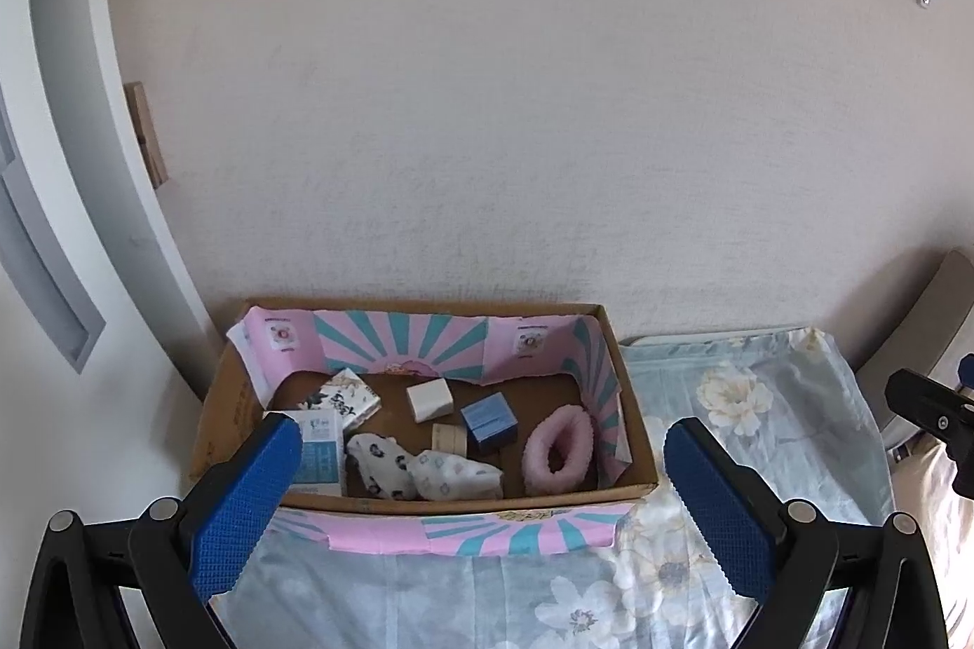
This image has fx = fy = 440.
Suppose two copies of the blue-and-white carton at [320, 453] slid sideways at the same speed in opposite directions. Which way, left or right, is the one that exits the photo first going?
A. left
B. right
A
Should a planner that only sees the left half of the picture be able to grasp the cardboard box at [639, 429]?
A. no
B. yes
A
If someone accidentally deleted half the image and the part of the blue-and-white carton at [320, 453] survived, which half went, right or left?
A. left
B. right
B
